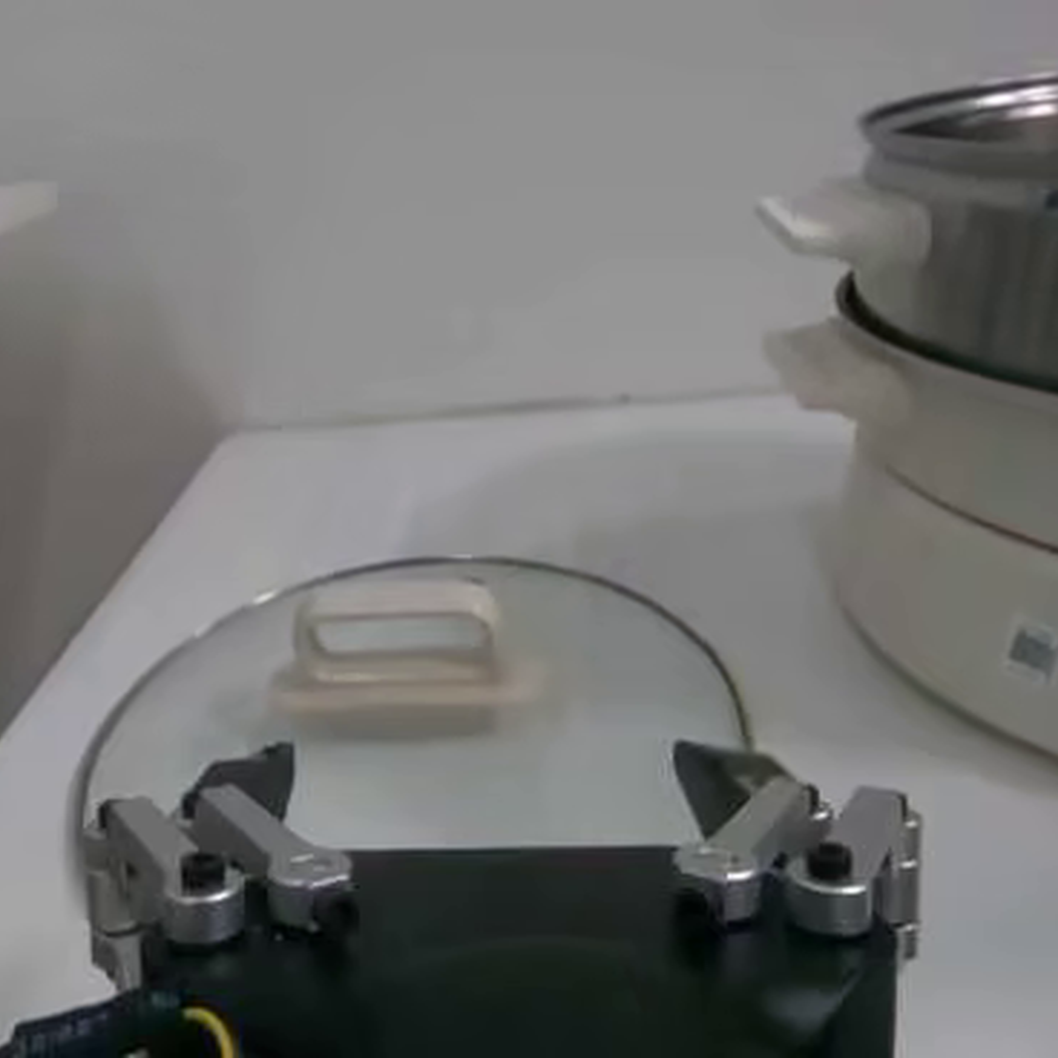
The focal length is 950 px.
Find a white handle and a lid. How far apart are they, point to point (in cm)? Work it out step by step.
White handle: at (852, 222), depth ≈ 34.0 cm
Lid: at (553, 777), depth ≈ 38.0 cm
Gap across the image ≈ 23.5 cm
Depth gap = 38.0 - 34.0 = 4.0 cm
Straight-line distance = √(gap across the image² + depth gap²) = √(23.5² + 4.0²) = 23.8 cm
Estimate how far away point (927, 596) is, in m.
0.376
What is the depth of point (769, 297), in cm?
68.4
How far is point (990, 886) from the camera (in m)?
0.314
